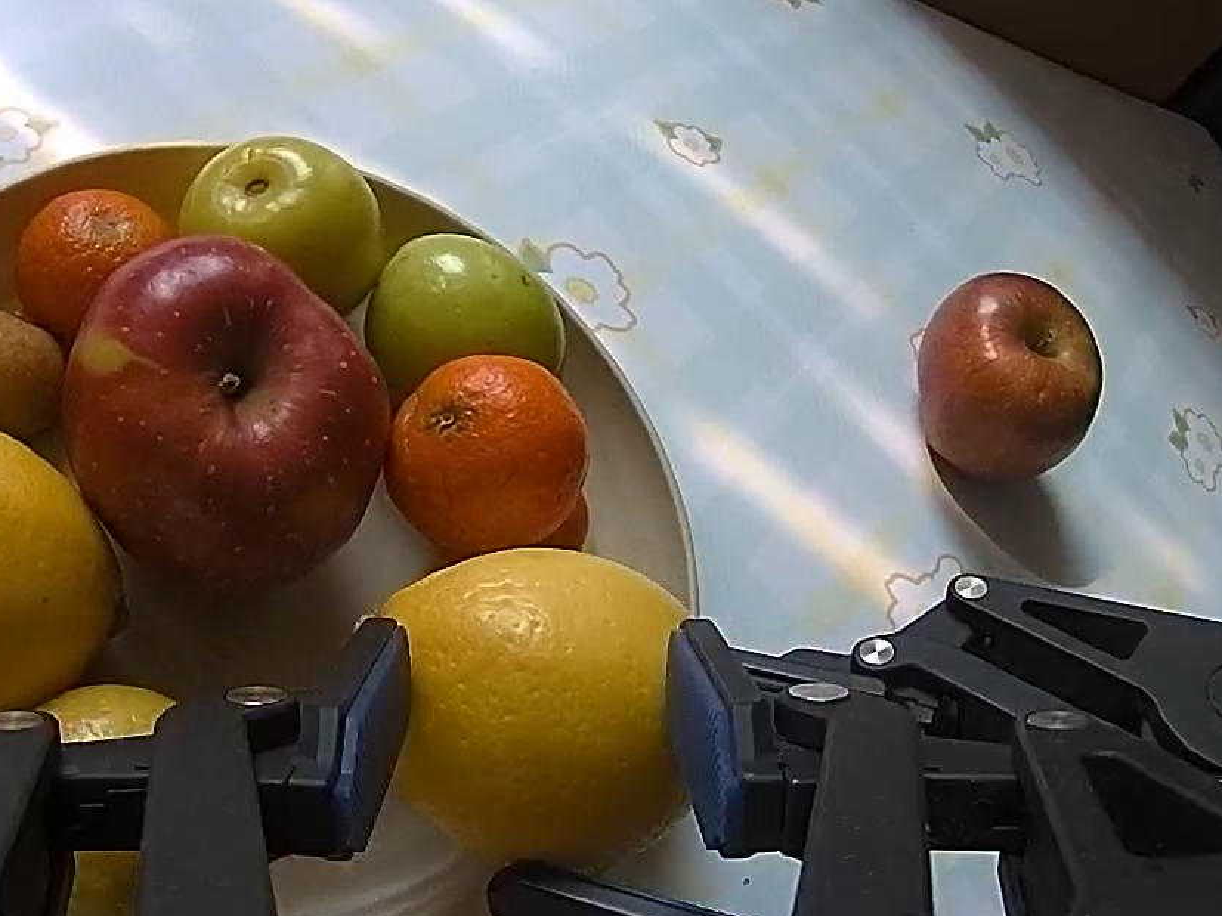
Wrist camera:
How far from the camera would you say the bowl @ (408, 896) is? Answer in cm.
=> 19.6cm
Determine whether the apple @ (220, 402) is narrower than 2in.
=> no
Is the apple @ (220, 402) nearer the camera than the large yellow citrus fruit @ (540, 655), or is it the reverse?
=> the large yellow citrus fruit
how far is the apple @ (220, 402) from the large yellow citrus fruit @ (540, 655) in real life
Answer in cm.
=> 7.3cm
